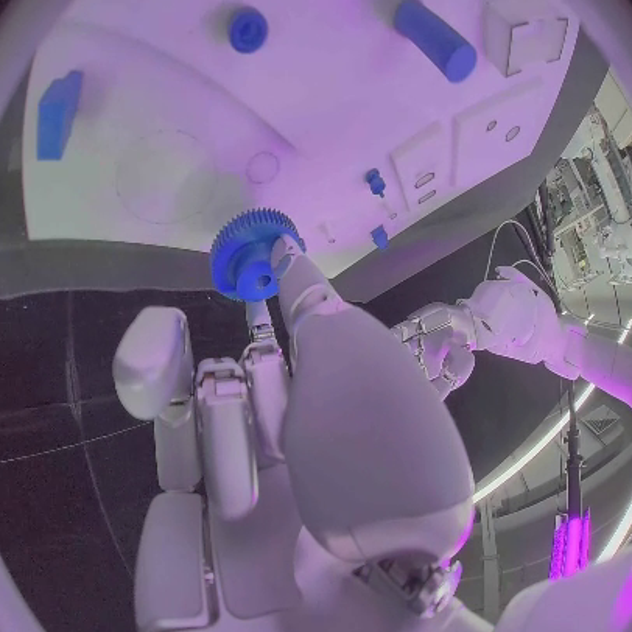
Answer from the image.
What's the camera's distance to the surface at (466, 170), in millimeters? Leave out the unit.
191
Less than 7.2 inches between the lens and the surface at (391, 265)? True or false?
False.
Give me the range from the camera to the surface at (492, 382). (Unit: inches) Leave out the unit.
31.7
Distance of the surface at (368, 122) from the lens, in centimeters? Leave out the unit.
12.0
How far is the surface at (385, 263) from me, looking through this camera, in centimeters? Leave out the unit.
42.9
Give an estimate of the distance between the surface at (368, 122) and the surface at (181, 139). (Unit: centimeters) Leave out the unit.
11.5
